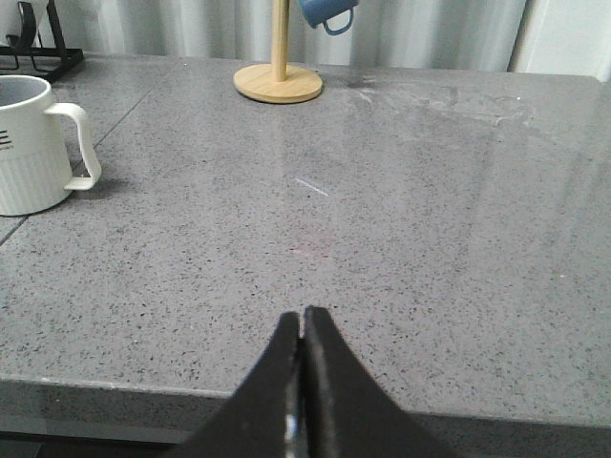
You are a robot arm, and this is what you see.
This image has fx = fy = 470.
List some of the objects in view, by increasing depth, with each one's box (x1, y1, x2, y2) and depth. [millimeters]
1. white mug: [0, 75, 101, 216]; 386 mm
2. wooden mug stand: [234, 0, 323, 104]; 664 mm
3. black metal rack: [0, 0, 84, 82]; 731 mm

